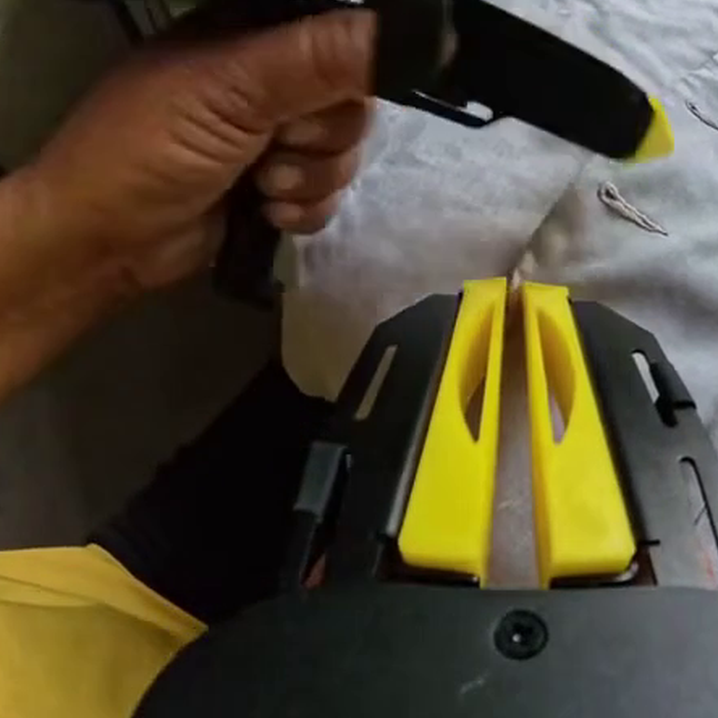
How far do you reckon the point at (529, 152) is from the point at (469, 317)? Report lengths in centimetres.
about 13.0 centimetres
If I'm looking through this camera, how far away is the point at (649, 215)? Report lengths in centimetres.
about 15.3 centimetres
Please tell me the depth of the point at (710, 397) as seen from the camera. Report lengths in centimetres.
about 12.6 centimetres
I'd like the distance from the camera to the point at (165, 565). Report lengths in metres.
about 0.369 metres
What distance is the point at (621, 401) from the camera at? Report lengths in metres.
about 0.073 metres
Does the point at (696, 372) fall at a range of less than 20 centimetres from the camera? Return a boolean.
true
